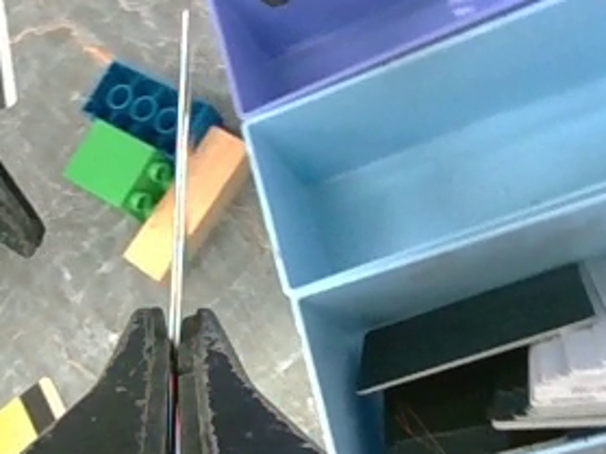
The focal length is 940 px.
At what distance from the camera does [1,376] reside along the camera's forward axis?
0.445 m

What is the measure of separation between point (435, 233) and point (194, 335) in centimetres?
28.5

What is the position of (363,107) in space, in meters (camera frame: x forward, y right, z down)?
(0.376, 0.023, -0.047)

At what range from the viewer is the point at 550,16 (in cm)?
34.8

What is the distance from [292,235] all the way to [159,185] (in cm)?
9.3

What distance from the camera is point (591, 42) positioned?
0.373 meters

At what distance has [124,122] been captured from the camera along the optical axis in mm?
452

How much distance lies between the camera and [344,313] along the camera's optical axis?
354 millimetres

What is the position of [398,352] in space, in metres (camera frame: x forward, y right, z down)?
(0.353, 0.034, 0.046)

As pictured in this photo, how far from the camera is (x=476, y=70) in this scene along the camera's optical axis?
1.213 ft

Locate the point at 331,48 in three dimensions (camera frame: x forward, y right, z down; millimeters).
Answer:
(444, 12, -83)

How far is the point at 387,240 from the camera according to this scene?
408 millimetres

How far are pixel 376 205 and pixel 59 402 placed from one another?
172mm

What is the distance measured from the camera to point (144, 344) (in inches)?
4.78

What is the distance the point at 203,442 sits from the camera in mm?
90

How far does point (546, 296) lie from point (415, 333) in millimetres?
48
